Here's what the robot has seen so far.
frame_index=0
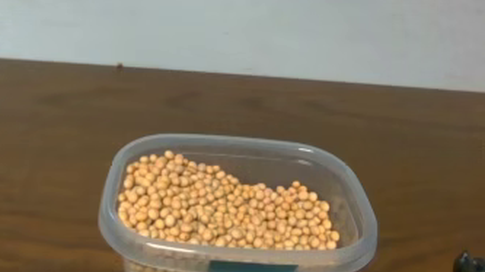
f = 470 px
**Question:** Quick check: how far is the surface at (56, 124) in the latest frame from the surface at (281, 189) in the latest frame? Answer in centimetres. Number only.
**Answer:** 25.5

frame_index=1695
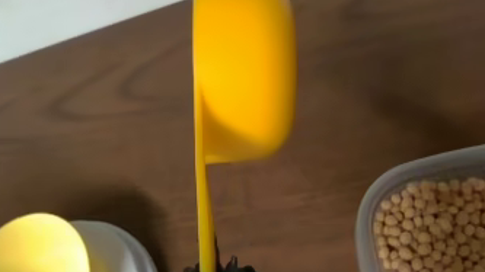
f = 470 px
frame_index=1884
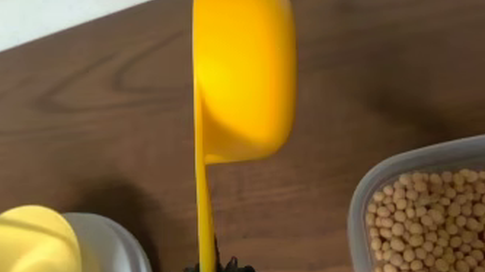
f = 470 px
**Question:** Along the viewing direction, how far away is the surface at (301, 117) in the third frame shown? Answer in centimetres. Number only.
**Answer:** 40.4

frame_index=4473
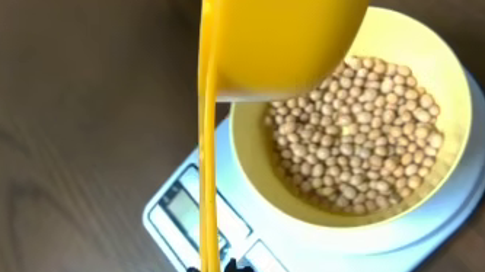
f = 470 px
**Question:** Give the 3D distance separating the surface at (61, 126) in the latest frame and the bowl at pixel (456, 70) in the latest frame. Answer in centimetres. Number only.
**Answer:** 32.5

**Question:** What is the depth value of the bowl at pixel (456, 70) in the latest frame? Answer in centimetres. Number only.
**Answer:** 22.8

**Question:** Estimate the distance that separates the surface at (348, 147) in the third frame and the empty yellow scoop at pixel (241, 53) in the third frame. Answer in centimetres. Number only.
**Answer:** 27.8

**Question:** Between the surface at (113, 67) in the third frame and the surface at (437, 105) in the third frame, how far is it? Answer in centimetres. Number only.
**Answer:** 32.0

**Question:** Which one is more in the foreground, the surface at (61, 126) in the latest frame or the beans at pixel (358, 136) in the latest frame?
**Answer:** beans at pixel (358, 136) in the latest frame

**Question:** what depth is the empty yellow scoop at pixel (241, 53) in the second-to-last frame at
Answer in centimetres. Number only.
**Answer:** 11.4

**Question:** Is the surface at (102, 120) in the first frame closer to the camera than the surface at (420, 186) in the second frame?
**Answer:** No

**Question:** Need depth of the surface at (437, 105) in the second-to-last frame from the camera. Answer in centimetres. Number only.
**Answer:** 37.5

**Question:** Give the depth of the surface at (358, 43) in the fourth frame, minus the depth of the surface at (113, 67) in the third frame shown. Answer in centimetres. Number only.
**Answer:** -22.7

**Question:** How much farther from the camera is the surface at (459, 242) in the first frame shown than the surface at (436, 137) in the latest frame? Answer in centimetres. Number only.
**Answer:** 13.4

